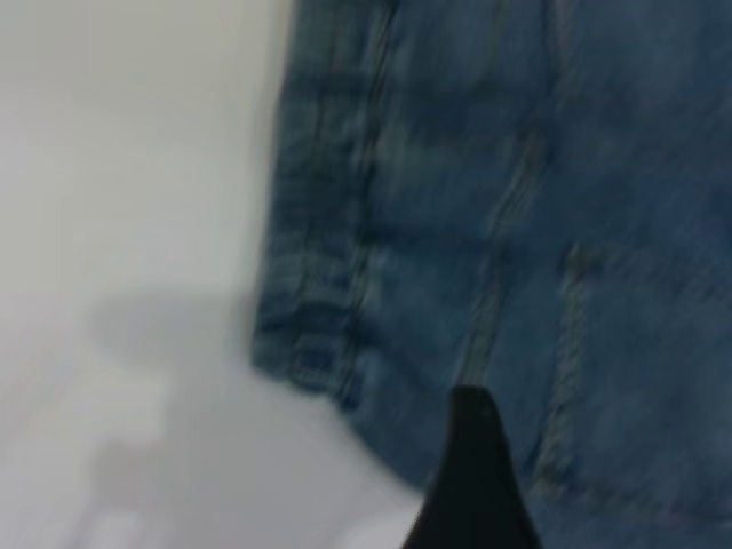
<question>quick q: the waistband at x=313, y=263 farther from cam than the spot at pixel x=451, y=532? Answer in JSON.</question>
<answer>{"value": true}</answer>
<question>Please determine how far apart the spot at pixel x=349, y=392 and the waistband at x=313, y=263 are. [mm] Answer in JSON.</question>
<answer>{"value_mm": 57}</answer>
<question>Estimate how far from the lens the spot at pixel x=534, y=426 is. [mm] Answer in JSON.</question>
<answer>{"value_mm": 313}</answer>
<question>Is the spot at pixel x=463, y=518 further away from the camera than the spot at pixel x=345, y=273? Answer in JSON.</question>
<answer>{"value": false}</answer>
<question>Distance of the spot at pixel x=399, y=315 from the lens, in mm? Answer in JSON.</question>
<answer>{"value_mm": 303}</answer>
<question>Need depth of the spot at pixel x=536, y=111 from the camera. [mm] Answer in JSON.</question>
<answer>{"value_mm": 321}</answer>
